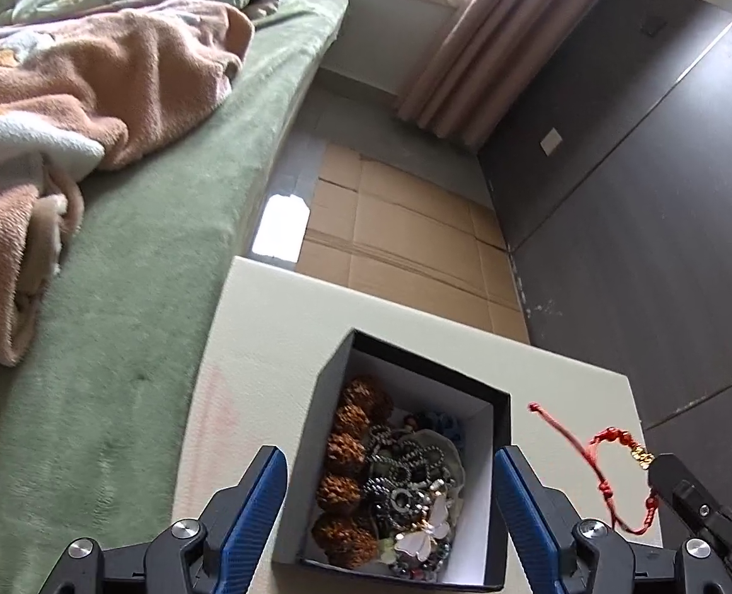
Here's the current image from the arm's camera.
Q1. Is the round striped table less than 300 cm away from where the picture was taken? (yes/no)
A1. not in this picture

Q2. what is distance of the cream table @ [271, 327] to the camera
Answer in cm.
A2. 24.3

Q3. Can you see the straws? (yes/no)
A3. no

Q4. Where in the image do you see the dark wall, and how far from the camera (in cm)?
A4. [699, 227], 60.8 cm

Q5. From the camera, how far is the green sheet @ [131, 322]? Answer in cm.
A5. 20.5

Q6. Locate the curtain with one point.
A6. [484, 39]

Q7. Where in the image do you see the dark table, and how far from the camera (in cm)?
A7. not in this picture

